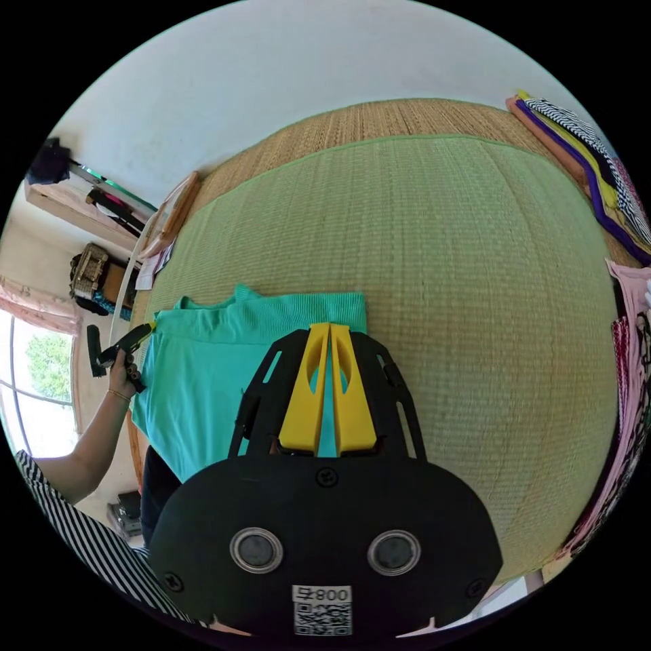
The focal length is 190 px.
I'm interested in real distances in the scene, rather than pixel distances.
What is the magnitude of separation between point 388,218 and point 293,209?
0.20 meters

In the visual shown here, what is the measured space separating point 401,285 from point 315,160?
1.287 feet

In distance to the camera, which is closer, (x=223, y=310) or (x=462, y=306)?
(x=462, y=306)

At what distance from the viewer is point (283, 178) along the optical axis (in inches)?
14.88

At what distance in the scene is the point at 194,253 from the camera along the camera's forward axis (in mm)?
492

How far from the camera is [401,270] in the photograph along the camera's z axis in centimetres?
23.5

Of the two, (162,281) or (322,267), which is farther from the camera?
(162,281)

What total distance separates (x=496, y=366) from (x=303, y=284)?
0.945ft

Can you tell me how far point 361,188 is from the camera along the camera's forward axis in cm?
28.6

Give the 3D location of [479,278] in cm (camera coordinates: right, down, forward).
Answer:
(19.0, -6.8, 19.1)

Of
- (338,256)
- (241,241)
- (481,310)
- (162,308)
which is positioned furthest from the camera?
(162,308)

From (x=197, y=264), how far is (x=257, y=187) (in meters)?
0.28

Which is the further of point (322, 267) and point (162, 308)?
point (162, 308)

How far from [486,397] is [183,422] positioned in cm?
56.0

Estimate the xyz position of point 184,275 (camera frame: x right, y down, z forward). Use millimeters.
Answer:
(-463, -181, 495)

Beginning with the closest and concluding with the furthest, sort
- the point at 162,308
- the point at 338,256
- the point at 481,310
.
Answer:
the point at 481,310 → the point at 338,256 → the point at 162,308

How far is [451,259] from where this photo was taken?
0.688ft

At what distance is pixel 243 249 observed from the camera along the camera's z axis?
37.6 cm

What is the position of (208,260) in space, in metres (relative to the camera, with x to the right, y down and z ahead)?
(-0.326, -0.196, 0.438)

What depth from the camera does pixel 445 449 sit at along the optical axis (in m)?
0.17

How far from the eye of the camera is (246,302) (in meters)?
0.30

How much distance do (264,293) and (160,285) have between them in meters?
0.66

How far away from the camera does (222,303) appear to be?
363mm
